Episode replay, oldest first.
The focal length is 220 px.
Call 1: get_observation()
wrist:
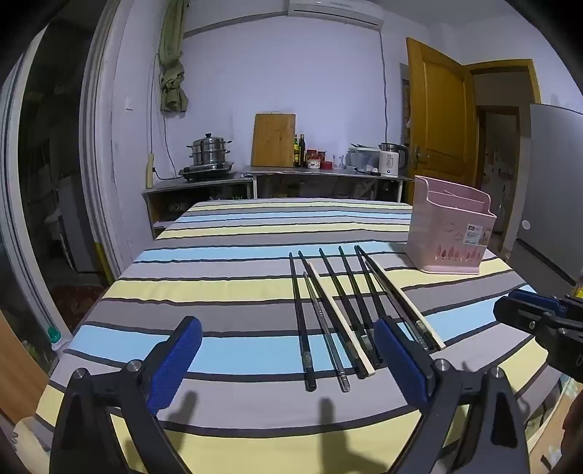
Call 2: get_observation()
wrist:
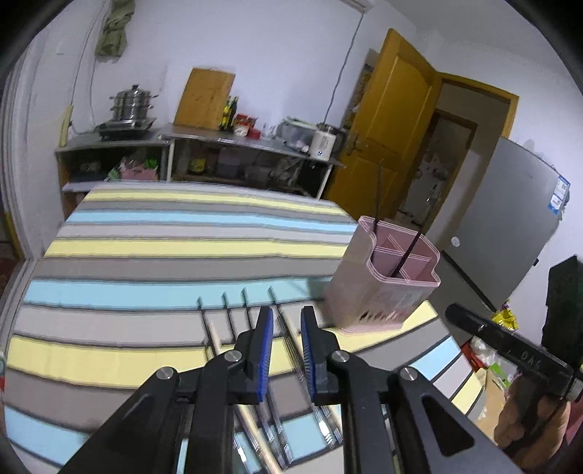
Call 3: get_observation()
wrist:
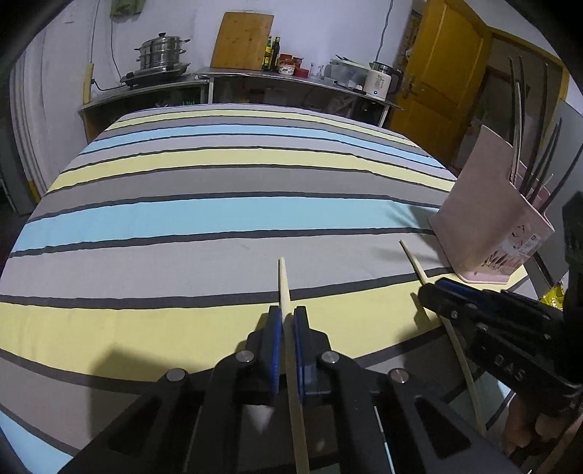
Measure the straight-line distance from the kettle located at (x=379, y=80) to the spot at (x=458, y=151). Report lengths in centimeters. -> 255.6
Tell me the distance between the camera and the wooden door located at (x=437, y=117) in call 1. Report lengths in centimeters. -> 123.0
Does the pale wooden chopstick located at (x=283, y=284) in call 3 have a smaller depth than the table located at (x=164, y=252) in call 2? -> Yes.
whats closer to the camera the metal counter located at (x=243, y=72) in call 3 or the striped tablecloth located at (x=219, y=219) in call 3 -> striped tablecloth
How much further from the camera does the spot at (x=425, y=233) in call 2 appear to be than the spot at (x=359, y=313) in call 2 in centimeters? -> 247.3
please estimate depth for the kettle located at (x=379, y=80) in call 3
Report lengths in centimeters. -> 90.1
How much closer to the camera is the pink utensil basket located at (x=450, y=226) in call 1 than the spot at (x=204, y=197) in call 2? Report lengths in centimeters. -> 24.6
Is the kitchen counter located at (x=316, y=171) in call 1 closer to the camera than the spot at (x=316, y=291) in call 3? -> No.
